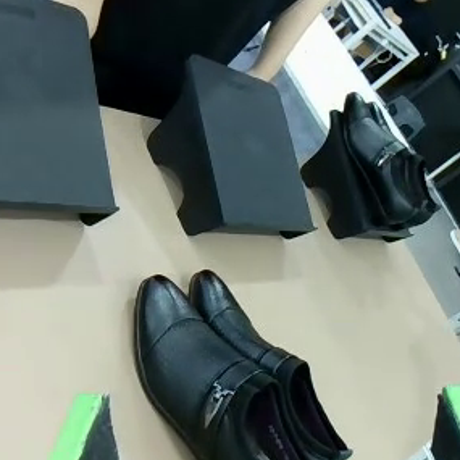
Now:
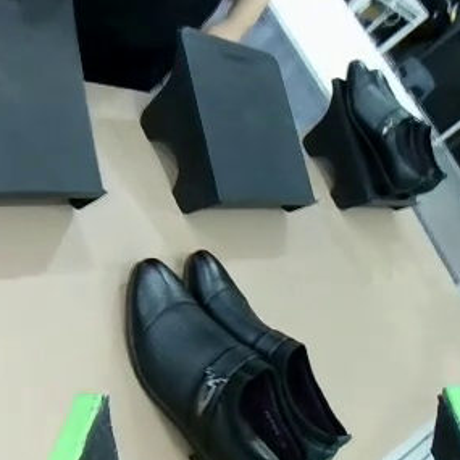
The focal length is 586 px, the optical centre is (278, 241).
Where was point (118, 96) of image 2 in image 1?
[126, 120]
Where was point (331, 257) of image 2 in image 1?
[328, 284]
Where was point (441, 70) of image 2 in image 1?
[431, 109]
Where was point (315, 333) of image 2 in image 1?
[316, 355]
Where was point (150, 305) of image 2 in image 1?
[158, 321]
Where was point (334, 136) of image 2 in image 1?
[331, 167]
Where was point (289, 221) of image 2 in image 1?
[287, 248]
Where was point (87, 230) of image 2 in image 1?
[97, 246]
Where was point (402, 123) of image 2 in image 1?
[397, 155]
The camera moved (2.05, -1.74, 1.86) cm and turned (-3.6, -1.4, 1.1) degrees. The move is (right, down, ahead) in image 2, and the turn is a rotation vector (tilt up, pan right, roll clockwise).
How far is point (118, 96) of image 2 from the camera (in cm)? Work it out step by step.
In image 1: (126, 120)
Lens distortion: too large to triangulate
Estimated depth ≈ 76.1 cm
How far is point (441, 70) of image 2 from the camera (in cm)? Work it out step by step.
In image 1: (431, 109)
Lens distortion: too large to triangulate
Estimated depth ≈ 491.8 cm
